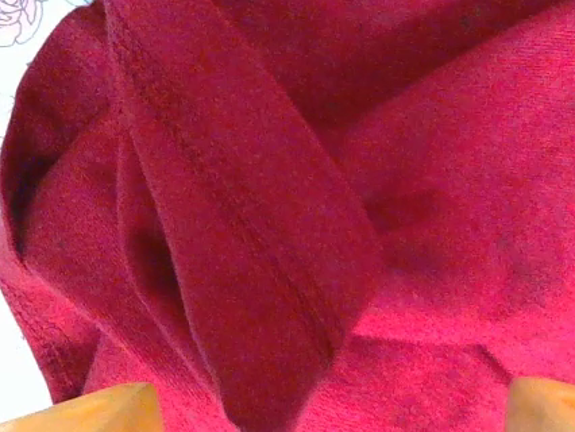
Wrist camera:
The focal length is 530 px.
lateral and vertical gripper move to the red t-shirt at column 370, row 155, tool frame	Right 10 mm, then up 25 mm
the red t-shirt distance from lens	136 mm
